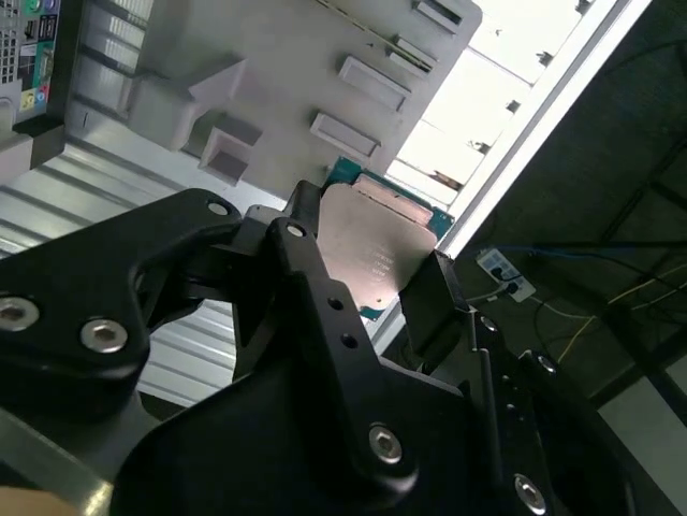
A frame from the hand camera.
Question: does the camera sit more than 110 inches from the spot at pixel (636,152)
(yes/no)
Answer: no

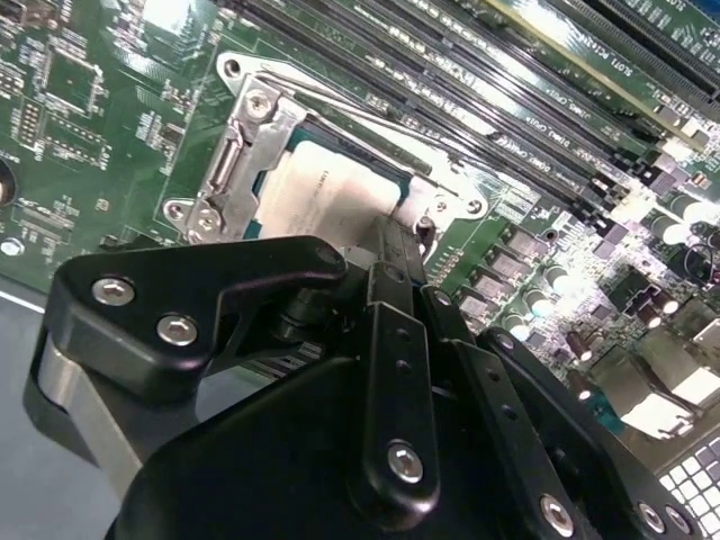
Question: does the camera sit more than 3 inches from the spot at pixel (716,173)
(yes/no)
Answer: yes

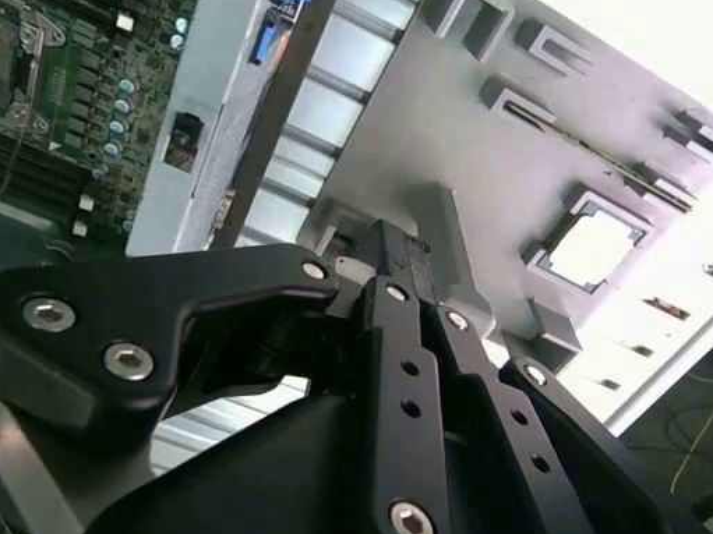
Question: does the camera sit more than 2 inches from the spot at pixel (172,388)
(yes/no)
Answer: yes

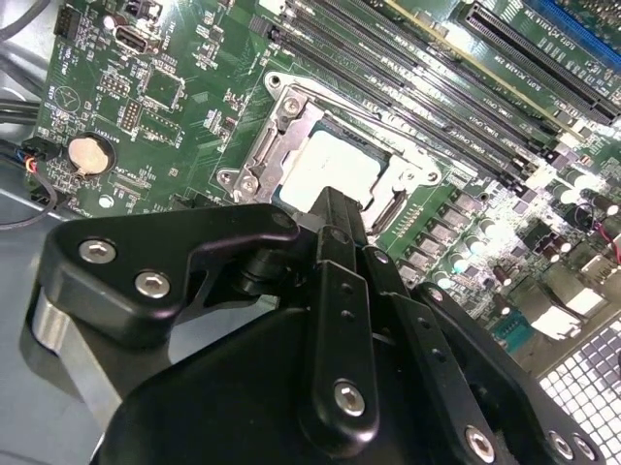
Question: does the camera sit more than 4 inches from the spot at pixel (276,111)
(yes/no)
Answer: yes

